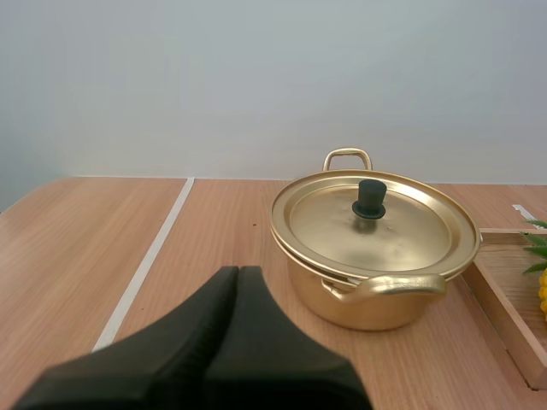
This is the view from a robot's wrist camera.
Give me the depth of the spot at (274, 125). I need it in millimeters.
457 millimeters

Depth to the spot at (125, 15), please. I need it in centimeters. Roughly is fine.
39 centimeters

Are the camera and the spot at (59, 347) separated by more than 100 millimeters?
Yes

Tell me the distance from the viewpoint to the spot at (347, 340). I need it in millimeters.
263 millimeters

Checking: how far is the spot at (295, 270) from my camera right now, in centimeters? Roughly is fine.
27 centimeters

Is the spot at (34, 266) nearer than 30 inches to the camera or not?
Yes

